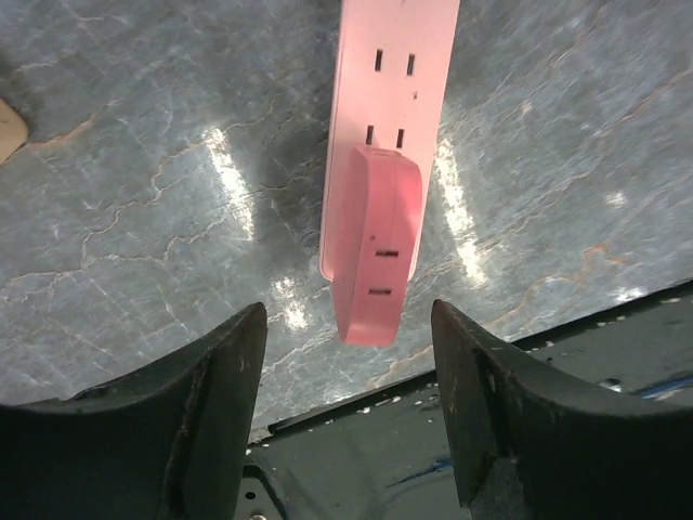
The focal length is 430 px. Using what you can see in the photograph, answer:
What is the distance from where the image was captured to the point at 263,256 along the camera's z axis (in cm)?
21.3

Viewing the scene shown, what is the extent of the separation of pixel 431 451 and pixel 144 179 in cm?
22.4

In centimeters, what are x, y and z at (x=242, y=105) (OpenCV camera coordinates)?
(-4.9, -6.9, 18.8)

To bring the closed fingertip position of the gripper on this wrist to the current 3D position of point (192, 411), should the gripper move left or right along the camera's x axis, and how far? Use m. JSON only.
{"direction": "left", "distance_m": 0.030}

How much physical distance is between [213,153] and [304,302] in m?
0.086

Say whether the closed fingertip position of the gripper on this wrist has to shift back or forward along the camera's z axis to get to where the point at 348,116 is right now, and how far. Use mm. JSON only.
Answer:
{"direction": "forward", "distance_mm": 19}

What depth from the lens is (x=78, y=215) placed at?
0.197 meters

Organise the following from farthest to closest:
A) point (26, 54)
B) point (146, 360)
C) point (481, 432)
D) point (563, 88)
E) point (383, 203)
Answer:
point (146, 360)
point (563, 88)
point (26, 54)
point (383, 203)
point (481, 432)

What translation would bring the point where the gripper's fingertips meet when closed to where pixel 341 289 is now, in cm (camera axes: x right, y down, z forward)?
(-0.2, -0.8, 0.7)

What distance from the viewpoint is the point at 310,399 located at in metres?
0.245

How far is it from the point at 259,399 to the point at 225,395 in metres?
0.147

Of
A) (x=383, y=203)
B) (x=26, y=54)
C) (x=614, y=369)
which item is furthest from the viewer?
(x=614, y=369)

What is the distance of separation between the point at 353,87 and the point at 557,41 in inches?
4.02

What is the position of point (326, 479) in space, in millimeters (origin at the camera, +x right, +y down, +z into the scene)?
(-16, 136, 263)

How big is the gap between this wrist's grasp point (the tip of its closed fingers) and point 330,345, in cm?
8.9

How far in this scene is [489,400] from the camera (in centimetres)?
8.8

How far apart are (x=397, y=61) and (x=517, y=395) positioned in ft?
0.442

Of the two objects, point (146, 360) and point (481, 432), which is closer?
point (481, 432)

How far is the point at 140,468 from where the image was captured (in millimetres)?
63

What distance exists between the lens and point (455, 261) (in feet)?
0.734

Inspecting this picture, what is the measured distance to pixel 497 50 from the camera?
0.190m

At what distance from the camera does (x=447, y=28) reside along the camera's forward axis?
160 millimetres

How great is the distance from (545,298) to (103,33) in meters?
0.249

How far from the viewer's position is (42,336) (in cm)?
21.6

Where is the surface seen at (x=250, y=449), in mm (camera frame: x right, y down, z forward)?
(-61, 112, 251)

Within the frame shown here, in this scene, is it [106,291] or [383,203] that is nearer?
[383,203]
